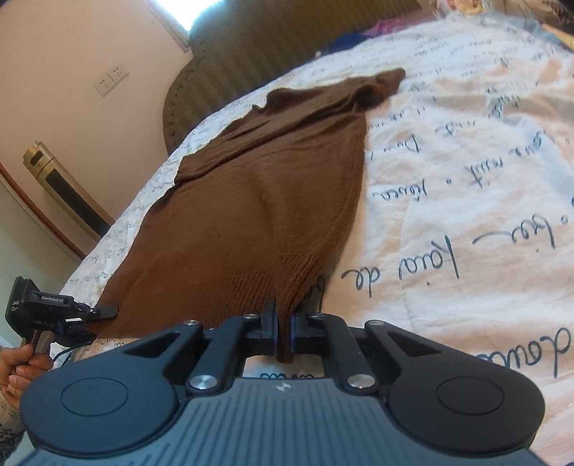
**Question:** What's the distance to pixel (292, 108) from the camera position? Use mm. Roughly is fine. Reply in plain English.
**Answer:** That's 479 millimeters.

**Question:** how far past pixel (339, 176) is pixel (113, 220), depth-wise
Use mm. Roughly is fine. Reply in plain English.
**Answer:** Something like 860 millimeters.

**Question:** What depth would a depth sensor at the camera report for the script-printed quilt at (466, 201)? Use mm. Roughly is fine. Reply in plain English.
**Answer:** Somewhere near 142 millimeters.

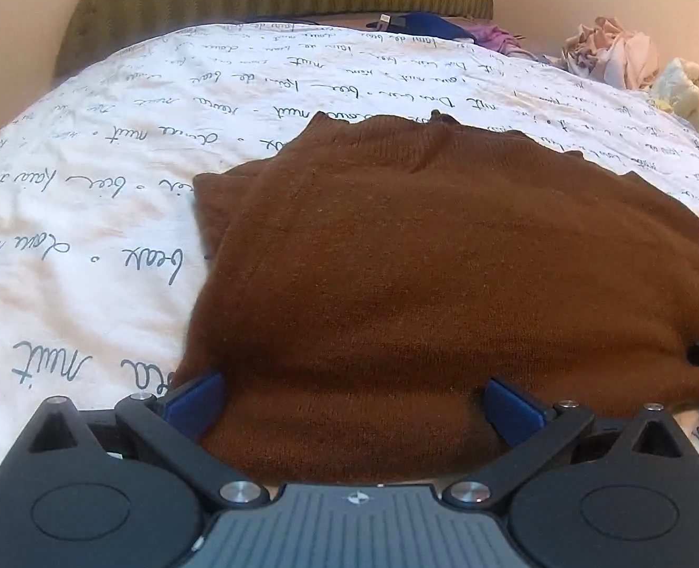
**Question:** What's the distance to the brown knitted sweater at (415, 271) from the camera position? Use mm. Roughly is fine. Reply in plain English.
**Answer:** That's 172 millimeters.

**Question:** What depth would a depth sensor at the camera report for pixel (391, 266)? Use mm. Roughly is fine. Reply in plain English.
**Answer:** Somewhere near 171 millimeters.

